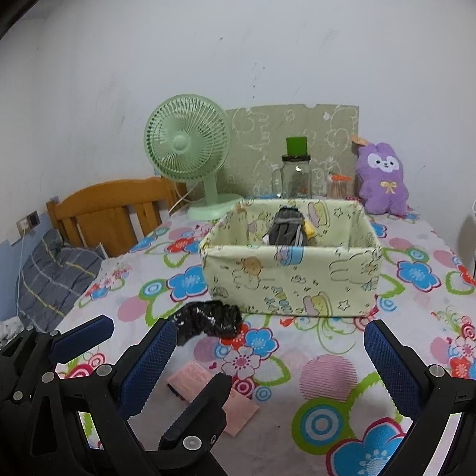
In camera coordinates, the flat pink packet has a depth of 20 cm.
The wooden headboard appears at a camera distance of 77 cm.
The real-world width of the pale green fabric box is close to 18 cm.
